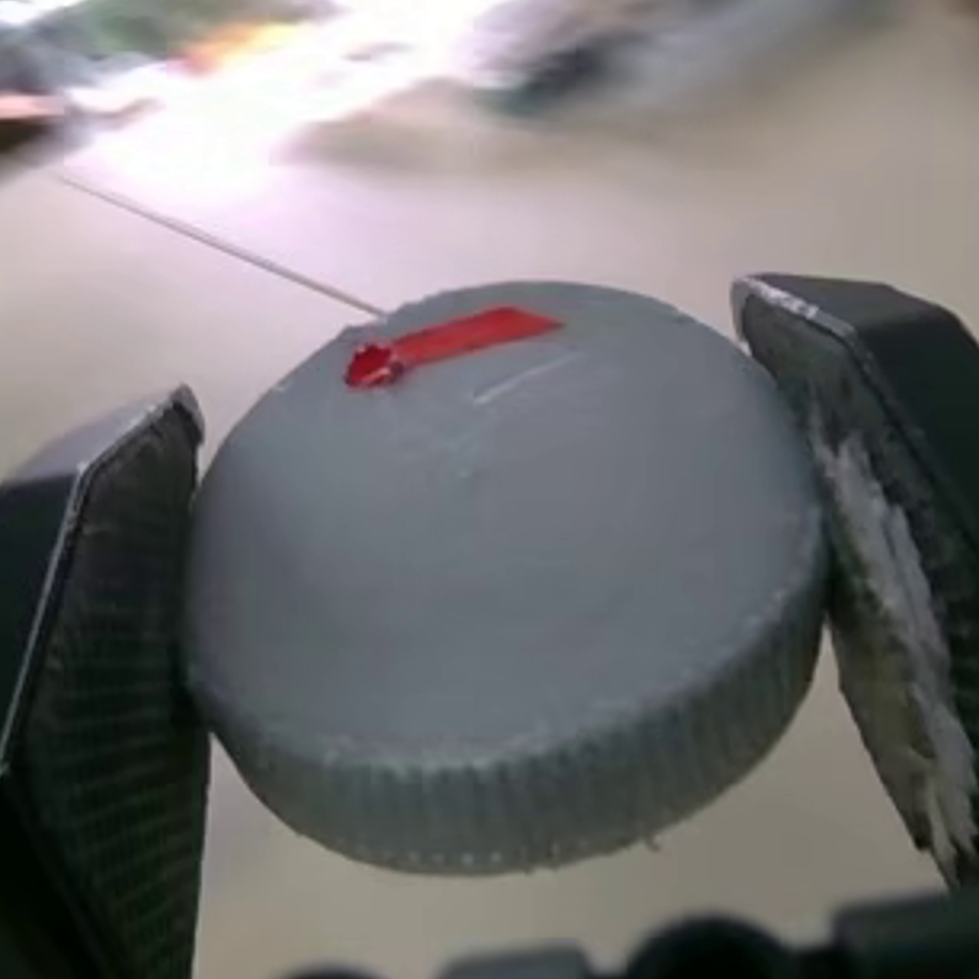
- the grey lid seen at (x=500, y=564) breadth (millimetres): 41
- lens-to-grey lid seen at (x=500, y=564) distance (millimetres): 81
